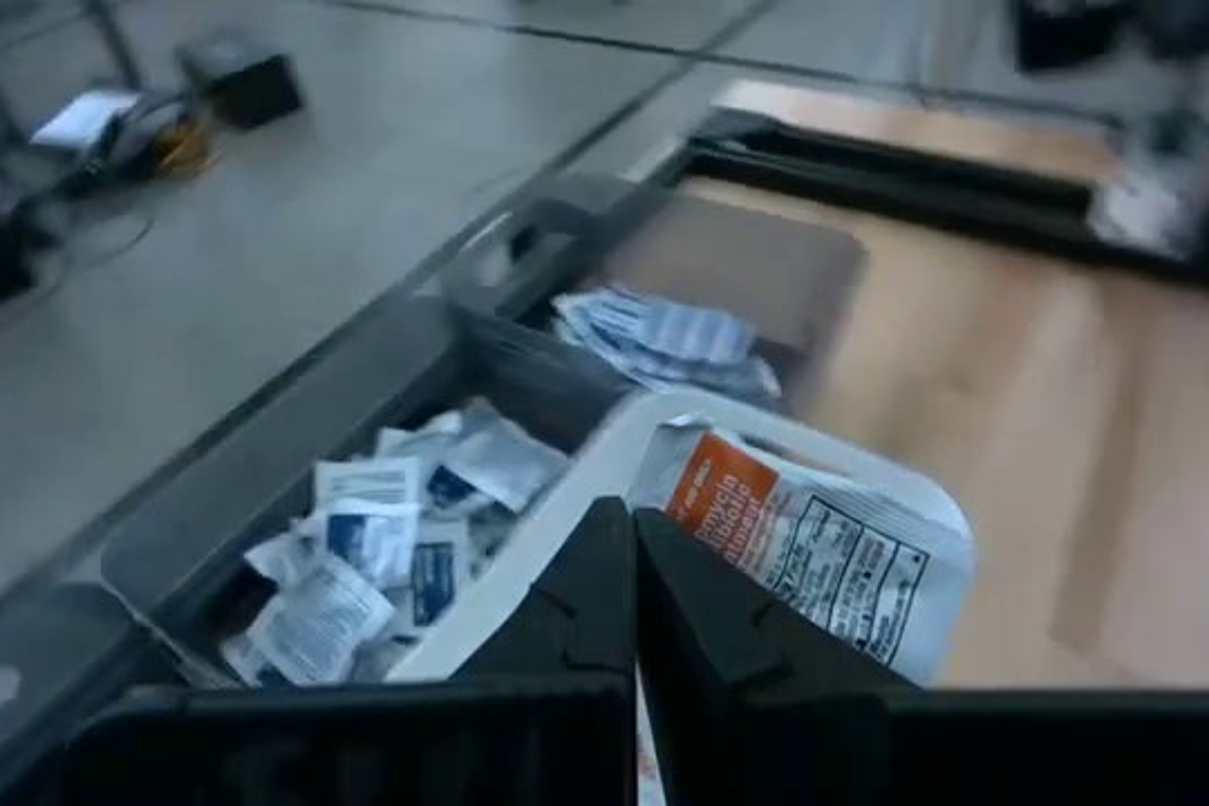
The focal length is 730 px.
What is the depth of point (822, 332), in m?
0.437
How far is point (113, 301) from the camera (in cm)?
212.6
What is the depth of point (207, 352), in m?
1.907
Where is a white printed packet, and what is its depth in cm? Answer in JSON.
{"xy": [325, 616], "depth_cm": 30.3}
